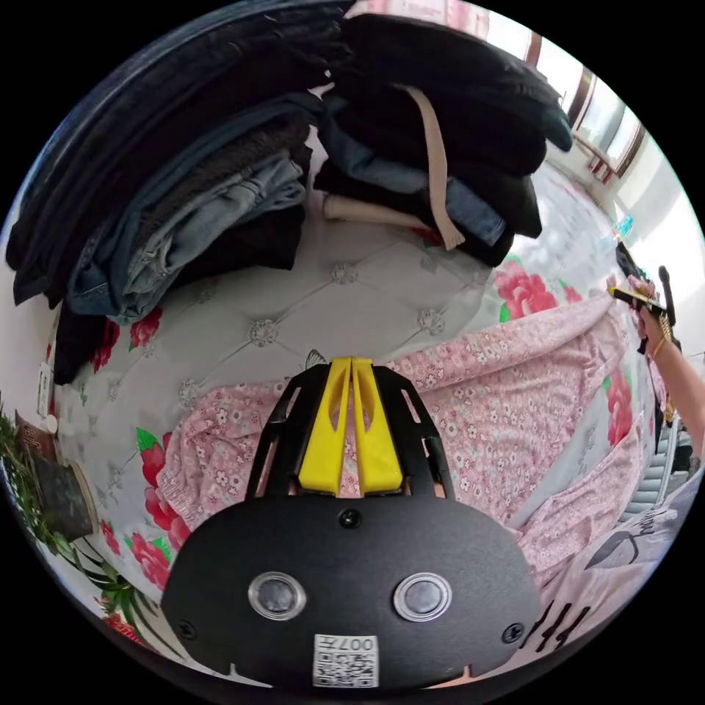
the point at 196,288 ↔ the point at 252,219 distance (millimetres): 162
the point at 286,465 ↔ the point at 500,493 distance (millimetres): 275
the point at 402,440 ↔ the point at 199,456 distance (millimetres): 241
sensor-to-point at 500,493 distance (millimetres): 187
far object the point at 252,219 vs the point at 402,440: point at 252,219
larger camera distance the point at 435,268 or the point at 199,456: point at 435,268
